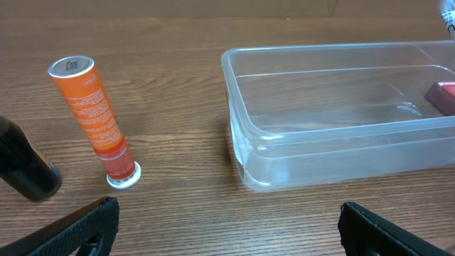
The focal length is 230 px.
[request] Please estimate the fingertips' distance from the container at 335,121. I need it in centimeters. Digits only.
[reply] 27.8
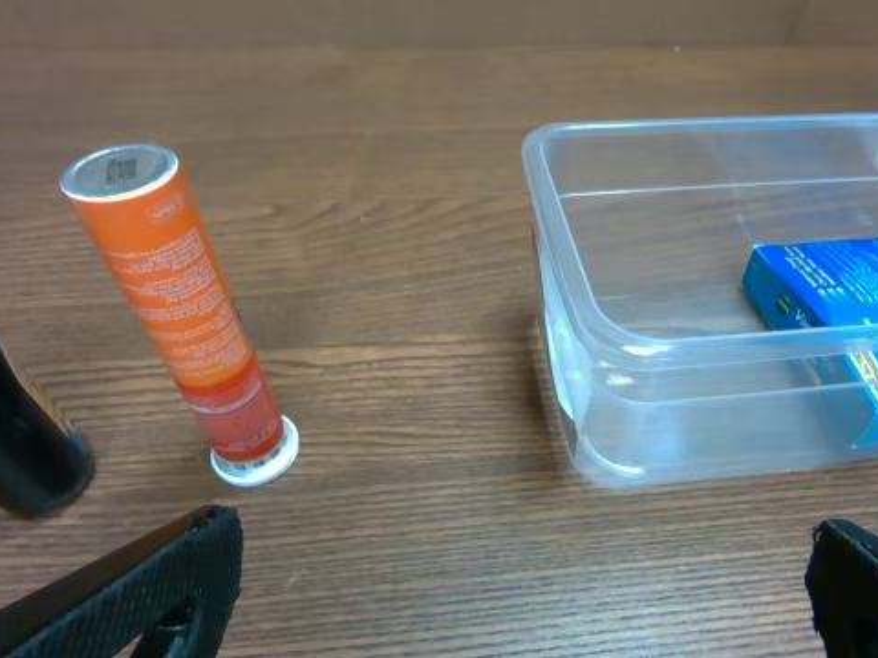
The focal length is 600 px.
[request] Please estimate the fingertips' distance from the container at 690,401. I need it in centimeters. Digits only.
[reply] 11.8
